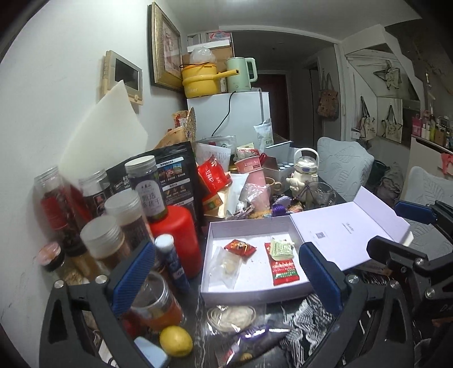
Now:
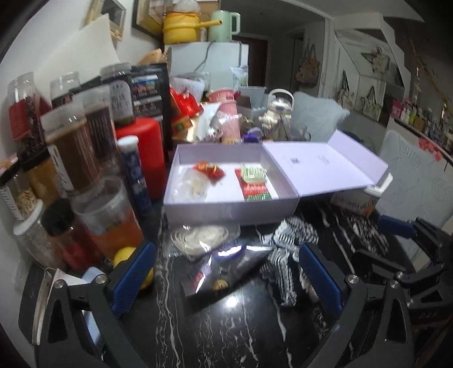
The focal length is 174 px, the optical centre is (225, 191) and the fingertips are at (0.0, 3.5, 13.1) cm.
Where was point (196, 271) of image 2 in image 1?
[227, 347]
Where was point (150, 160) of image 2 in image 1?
[185, 247]
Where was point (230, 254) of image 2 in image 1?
[255, 336]
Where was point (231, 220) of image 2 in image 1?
[259, 300]
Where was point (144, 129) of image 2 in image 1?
[178, 225]
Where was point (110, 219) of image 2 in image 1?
[156, 310]
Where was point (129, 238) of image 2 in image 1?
[172, 320]
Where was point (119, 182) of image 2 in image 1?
[161, 280]
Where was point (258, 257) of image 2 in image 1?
[278, 337]
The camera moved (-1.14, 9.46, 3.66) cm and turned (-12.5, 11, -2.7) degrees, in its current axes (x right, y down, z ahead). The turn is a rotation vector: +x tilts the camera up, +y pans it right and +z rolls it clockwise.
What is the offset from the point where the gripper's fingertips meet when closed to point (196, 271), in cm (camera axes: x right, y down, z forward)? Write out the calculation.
Same point in image 1: (227, 347)
Lens distortion: too large to triangulate
Estimated depth ~ 18.8 cm
Right of the camera ~ -3.5 cm
Down from the camera ~ 9.5 cm
Offset = (right, down, depth) - fingertips = (-3.5, 9.5, 18.8) - (0.0, 3.5, 13.1) = (-3.5, 6.0, 5.7) cm
Between the fingers? no
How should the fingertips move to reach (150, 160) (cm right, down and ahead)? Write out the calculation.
Same point in image 1: (185, 247)
Lens distortion: too large to triangulate
Estimated depth ~ 28.9 cm
Right of the camera ~ -13.5 cm
Down from the camera ~ -5.6 cm
Offset = (right, down, depth) - fingertips = (-13.5, -5.6, 28.9) - (0.0, 3.5, 13.1) = (-13.5, -9.1, 15.8) cm
Between the fingers? no
